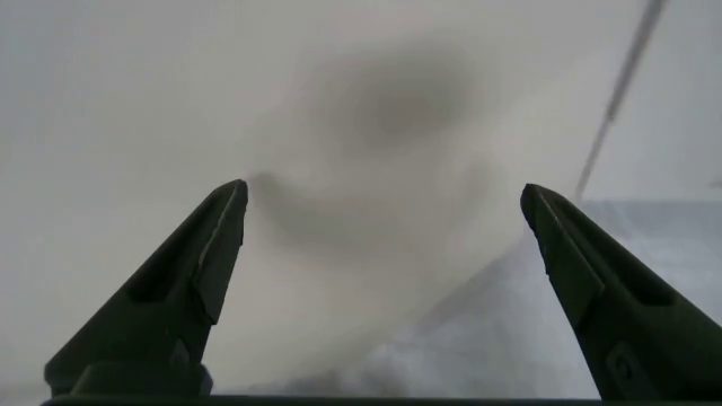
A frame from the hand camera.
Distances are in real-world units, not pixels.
d(pixel (621, 78), pixel (645, 234))	39.9 cm
far object pixel (621, 78) vs pixel (697, 24)	pixel (621, 78)
depth of pixel (468, 325)	60.2 cm
farthest of pixel (645, 234) and pixel (651, 34)	pixel (645, 234)
pixel (580, 21) depth	23.0 cm
range pixel (651, 34) to pixel (697, 24)	2.2 cm
pixel (692, 82) depth	27.1 cm
pixel (580, 21) to pixel (692, 82) straight line	11.6 cm
